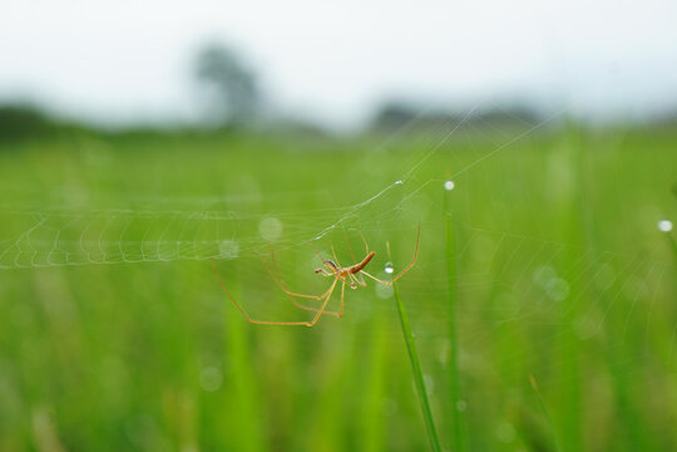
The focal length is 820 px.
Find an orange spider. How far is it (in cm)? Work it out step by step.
Location: (325, 270)
Edges: (237, 308), (418, 252)
Size in pixels = √((418 - 237)² + (308 - 252)²) = 189 px
True size ≈ 3.2 cm
Distance = focal length · true size / size in pixels = 820 · 3.2 / 189 = 13.9 cm
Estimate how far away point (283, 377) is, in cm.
18.4
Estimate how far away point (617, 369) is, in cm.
14.2
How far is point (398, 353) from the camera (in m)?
0.189
